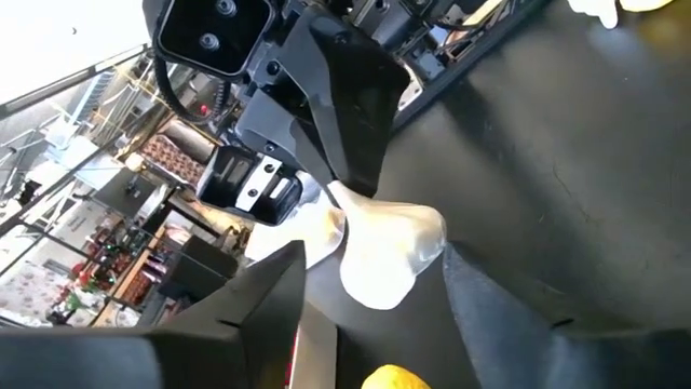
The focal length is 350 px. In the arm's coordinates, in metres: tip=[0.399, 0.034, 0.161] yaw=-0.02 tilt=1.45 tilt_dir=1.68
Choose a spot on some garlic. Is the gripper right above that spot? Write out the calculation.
Garlic: at (383, 254)
Where the gripper would land: (380, 259)
Offset right in the image ≈ 0.006 m
Offset up in the image ≈ -0.007 m
Image right, in the arm's axes = (cos(yaw), sin(yaw)) = (cos(-0.02), sin(-0.02)) = (1.000, -0.020)
Image up, in the arm's axes = (-sin(yaw), cos(yaw)) = (0.020, 1.000)
Move = offset right × image right + offset up × image up = 0.006 × (1.000, -0.020) + (-0.007) × (0.020, 1.000) = (0.006, -0.007) m
Target = tip + move = (0.399, 0.034) + (0.006, -0.007) = (0.405, 0.027) m
Length of the move = √(0.006² + (-0.007)²) = 0.009 m
Lined up (within 0.02 m)? 0.009 < 0.02, so yes
